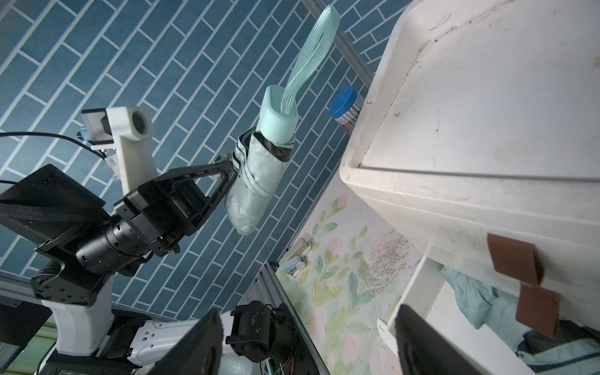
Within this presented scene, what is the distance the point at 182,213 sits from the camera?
220 millimetres

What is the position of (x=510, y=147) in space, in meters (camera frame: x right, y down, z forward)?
(0.115, -0.024, 0.117)

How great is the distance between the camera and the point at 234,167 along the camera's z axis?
0.769ft

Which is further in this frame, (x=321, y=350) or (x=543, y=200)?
(x=321, y=350)

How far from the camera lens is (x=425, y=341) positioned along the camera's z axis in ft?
0.23

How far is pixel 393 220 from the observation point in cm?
21.9

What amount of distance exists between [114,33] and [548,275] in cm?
79.4

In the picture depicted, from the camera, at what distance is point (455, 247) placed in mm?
180

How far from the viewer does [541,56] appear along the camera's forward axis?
131 mm

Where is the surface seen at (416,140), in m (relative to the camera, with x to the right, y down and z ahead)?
(0.094, -0.041, 0.174)

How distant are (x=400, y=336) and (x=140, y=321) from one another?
0.47 meters

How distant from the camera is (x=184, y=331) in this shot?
0.37 meters

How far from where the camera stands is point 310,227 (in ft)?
2.20

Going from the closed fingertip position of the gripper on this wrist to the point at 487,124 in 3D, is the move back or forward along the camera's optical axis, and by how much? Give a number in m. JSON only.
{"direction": "forward", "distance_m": 0.039}

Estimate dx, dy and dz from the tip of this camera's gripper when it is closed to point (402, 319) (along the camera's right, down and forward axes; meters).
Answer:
(0.040, -0.002, -0.008)

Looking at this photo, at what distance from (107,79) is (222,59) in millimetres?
275

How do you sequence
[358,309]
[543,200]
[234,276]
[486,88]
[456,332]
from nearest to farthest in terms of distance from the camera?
[543,200] < [486,88] < [456,332] < [358,309] < [234,276]

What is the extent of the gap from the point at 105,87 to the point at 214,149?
0.27 meters

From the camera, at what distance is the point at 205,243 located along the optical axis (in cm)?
66.4

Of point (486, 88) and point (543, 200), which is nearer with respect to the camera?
point (543, 200)

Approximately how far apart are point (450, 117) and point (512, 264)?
0.10 m

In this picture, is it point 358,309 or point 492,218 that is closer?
point 492,218

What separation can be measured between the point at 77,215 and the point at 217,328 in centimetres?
24.7

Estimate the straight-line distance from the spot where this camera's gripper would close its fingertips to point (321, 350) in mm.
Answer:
410

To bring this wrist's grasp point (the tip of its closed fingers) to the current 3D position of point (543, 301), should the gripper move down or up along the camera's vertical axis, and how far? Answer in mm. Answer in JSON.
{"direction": "down", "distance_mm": 20}

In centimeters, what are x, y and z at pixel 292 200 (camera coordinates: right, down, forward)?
(-3.7, 2.2, 76.4)

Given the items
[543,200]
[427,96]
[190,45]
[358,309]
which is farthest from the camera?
[190,45]
